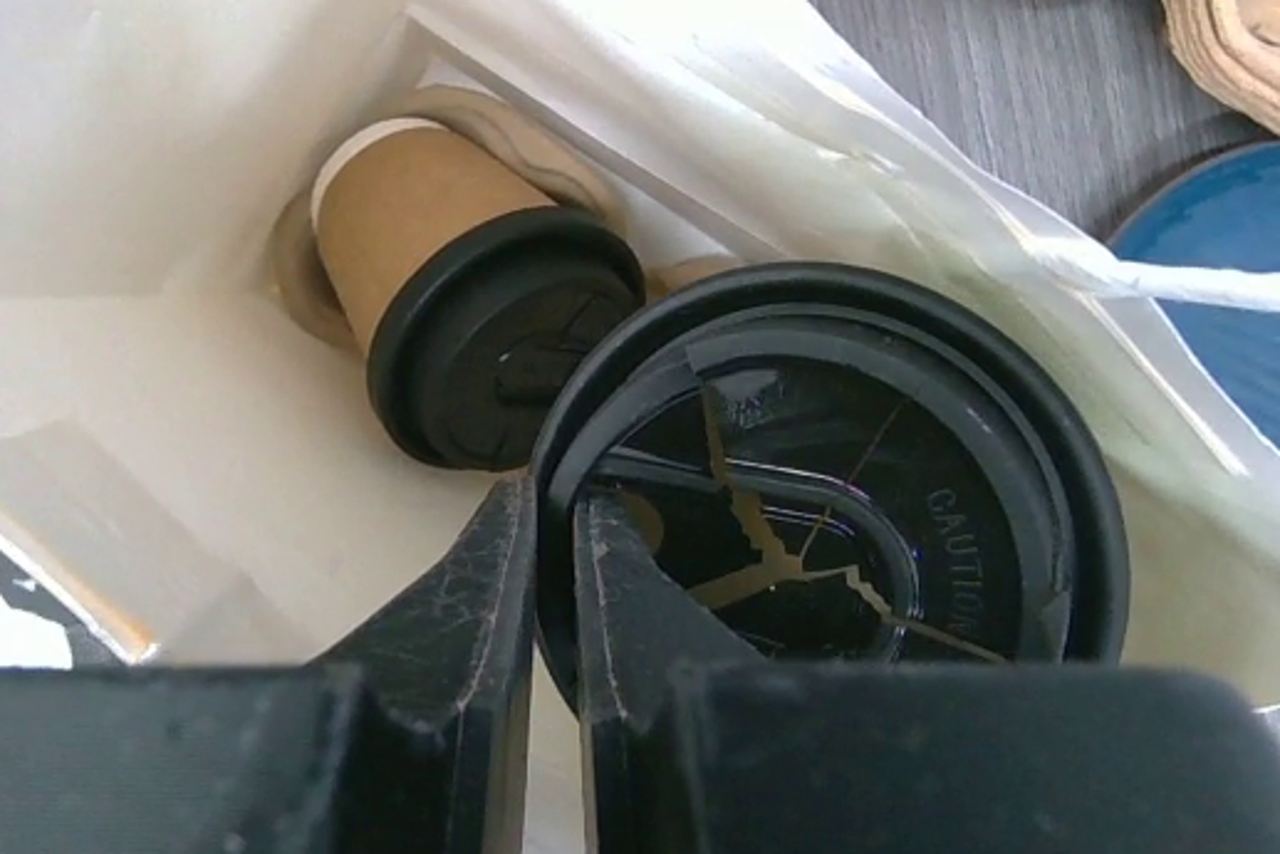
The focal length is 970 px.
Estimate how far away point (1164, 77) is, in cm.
35.9
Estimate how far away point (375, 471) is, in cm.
27.0
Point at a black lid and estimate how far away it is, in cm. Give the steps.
Pixel: (481, 340)
Endpoints: (407, 452), (581, 214)
Apparent span = √((581 − 407)² + (452 − 214)²) = 295 px
Actual span ≈ 8.3 cm
Distance from the camera = focal length × actual span ÷ apparent span = 970 × 8.3 ÷ 295 = 27.3 cm
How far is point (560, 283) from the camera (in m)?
0.266
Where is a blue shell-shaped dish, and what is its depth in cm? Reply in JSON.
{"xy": [1268, 209], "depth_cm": 34.0}
